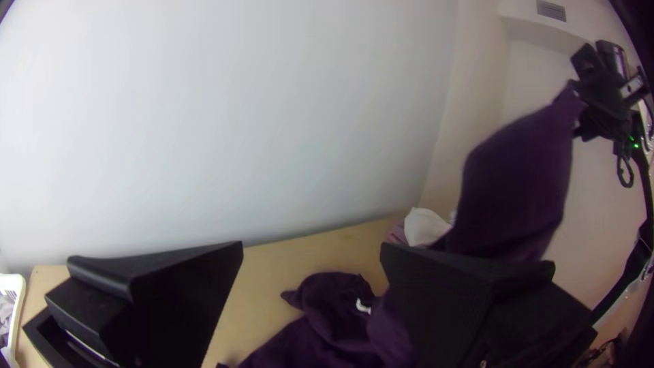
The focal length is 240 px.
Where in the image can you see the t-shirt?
(518, 176)

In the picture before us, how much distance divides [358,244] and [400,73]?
1.946 feet

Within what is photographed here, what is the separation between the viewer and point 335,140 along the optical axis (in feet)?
2.255

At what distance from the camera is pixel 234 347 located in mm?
305

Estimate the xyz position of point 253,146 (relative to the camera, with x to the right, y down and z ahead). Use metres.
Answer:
(-0.141, -0.105, 0.566)

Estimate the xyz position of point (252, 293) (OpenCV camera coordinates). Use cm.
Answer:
(-11.5, 20.8, 42.3)

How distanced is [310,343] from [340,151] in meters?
0.542

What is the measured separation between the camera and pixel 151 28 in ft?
1.067

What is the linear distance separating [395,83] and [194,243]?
31.92 inches

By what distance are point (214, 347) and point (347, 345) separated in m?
0.220

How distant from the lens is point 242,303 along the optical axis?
395 millimetres

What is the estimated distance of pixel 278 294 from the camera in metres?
0.432

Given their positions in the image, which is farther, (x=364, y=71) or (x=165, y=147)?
(x=364, y=71)

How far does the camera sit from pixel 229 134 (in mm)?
522

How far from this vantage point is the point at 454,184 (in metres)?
1.004

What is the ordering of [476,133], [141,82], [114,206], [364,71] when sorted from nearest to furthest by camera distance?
[141,82]
[114,206]
[364,71]
[476,133]

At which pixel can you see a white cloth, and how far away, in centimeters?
[426,225], 62.6 centimeters

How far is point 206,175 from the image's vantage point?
53.4 cm

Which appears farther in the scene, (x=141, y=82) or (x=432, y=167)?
(x=432, y=167)
